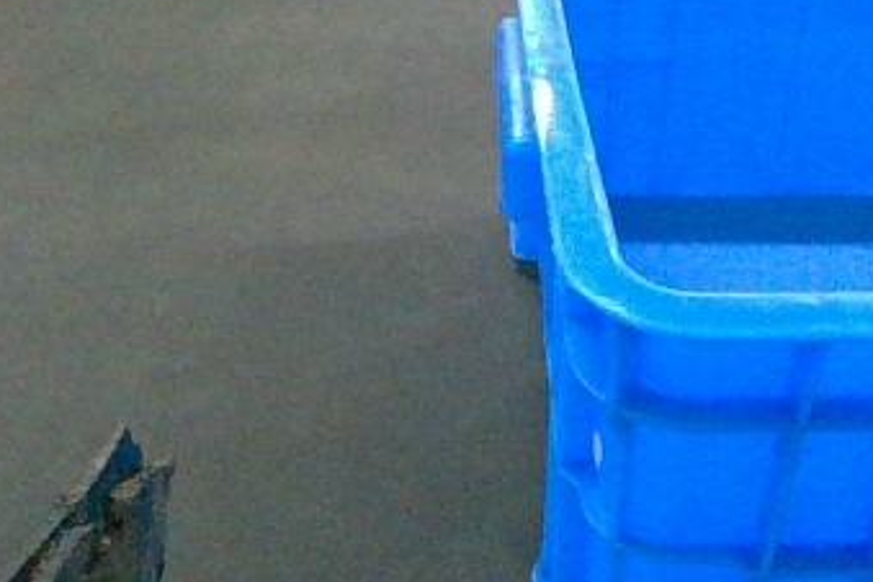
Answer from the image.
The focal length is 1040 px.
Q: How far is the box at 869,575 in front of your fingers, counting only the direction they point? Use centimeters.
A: 10.0
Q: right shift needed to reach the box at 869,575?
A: Yes
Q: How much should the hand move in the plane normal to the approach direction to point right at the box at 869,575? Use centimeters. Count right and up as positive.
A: [8.0, -12.9]
